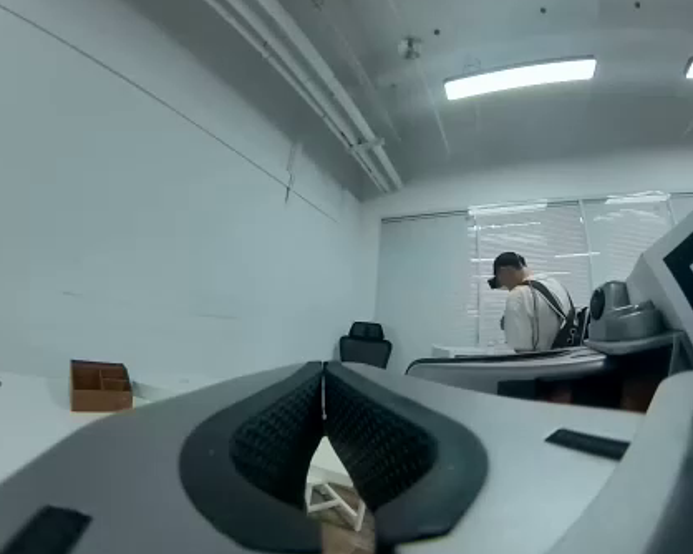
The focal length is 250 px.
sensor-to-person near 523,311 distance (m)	1.16
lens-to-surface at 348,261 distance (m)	2.87
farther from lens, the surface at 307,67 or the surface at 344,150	surface at 344,150
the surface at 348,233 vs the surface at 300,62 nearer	surface at 300,62
